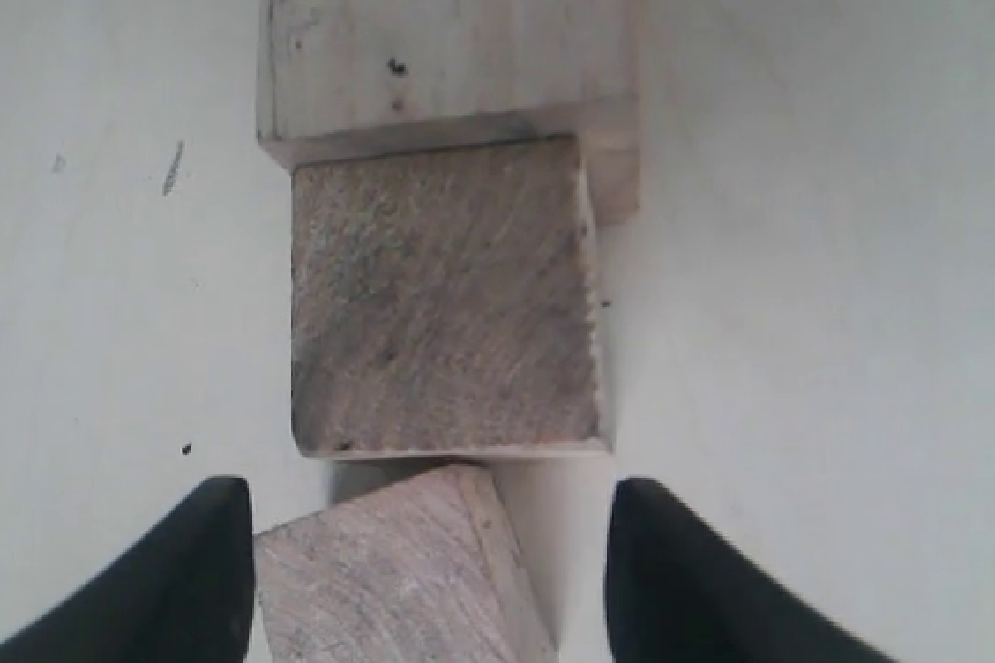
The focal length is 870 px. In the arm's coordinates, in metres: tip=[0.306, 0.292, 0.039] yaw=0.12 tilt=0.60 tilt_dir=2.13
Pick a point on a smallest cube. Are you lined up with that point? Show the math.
Smallest cube: pixel (408, 637)
Spot straight below the gripper: (469, 533)
Error right in the image ~ -0.009 m
Error up in the image ~ -0.016 m
Image right, in the arm's axes = (cos(yaw), sin(yaw)) = (cos(0.12), sin(0.12)) = (0.993, 0.120)
Image up, in the arm's axes = (-sin(yaw), cos(yaw)) = (-0.120, 0.993)
Move = error right * image right + error up * image up = -0.009 * (0.993, 0.120) + (-0.016) * (-0.120, 0.993) = (-0.007, -0.017) m
Goal = tip + move = (0.306, 0.292) + (-0.007, -0.017) = (0.299, 0.275) m
Distance to move = sqrt((-0.007)**2 + (-0.017)**2) = 0.018 m
Lined up (within 0.02 m)? 0.018 < 0.02, so yes
